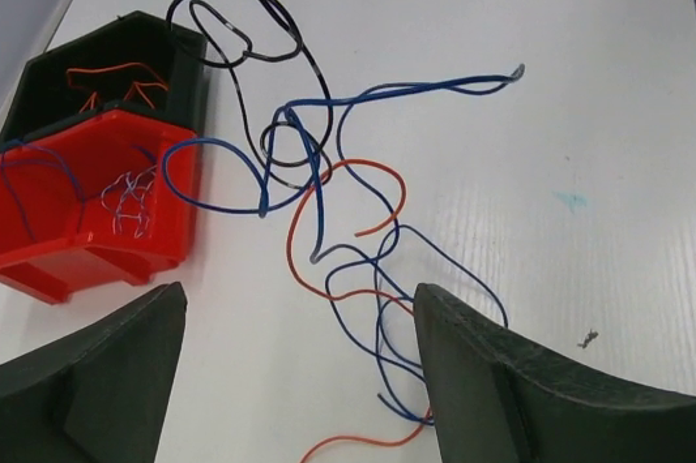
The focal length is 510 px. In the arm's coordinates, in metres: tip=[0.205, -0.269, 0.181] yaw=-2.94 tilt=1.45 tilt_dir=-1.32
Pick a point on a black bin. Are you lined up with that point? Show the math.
Black bin: at (178, 60)
Going straight down, the gripper lands at: (436, 410)
Gap right in the picture ≈ -0.182 m
Gap up in the picture ≈ 0.314 m
Picture right, in the arm's axes = (cos(yaw), sin(yaw)) = (cos(-2.94), sin(-2.94)) = (-0.980, -0.200)
Picture up, in the arm's axes = (-sin(yaw), cos(yaw)) = (0.200, -0.980)
Move = gap right × picture right + gap up × picture up = -0.182 × (-0.980, -0.200) + 0.314 × (0.200, -0.980) = (0.241, -0.271) m
Goal = tip + move = (0.205, -0.269) + (0.241, -0.271) = (0.446, -0.540) m
Length of the move = √(0.241² + (-0.271)²) = 0.363 m
Lined up (within 0.02 m)? 0.363 ≥ 0.02, so no
